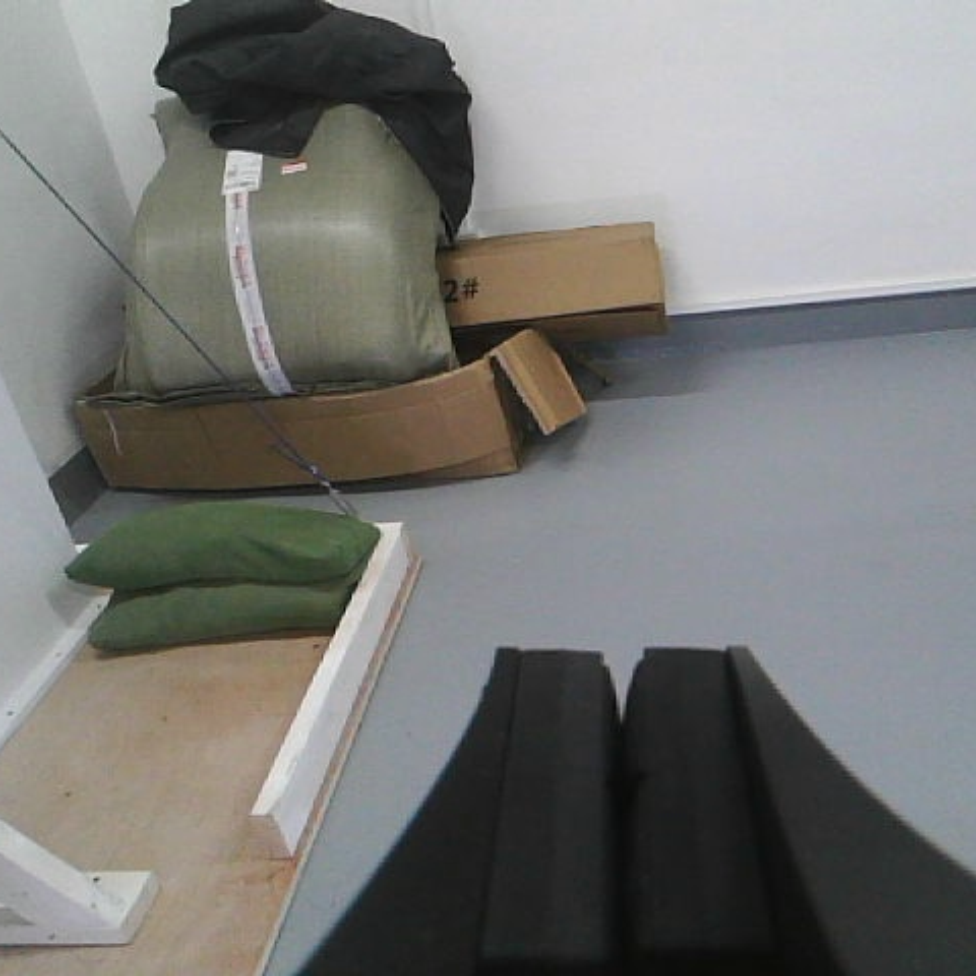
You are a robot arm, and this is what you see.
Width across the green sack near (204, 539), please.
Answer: 0.13 meters
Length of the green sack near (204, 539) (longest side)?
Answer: 0.46 meters
